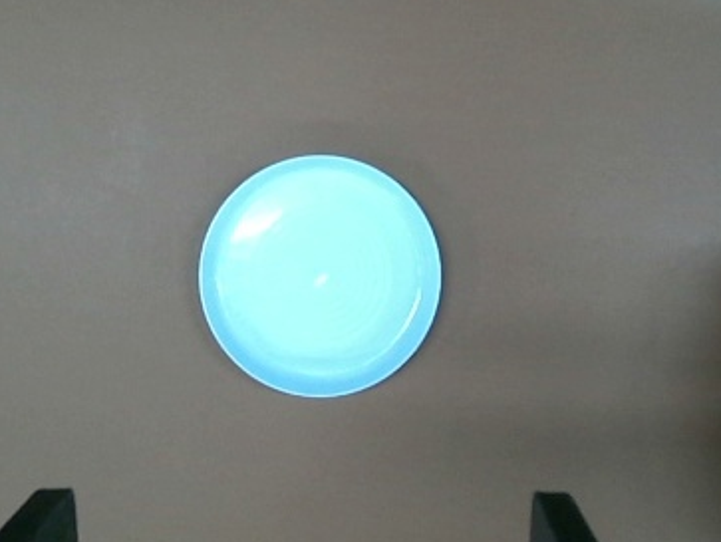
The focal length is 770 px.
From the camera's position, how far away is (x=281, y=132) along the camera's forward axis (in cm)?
60.9

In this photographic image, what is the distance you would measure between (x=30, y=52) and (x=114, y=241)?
0.166m

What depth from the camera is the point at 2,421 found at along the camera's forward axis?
60.7cm

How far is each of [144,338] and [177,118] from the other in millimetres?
177

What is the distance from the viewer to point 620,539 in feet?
2.023

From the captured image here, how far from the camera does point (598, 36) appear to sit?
61.2cm

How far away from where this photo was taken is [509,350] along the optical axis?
2.014 feet

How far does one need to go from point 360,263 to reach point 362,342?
0.062 metres

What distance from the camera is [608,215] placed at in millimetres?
614

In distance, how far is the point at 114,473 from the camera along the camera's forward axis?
1.996 feet

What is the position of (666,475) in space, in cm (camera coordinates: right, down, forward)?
(24.3, 16.2, 61.7)

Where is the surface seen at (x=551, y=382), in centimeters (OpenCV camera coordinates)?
(15.1, 8.8, 61.5)

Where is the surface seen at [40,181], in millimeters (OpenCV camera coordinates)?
(-254, -71, 606)

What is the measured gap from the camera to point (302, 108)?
0.609 metres

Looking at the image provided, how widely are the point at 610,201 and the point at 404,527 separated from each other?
1.003 feet

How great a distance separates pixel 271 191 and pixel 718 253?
359 millimetres

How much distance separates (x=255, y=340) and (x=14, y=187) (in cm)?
22.7

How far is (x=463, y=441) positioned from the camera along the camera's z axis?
61.4 centimetres
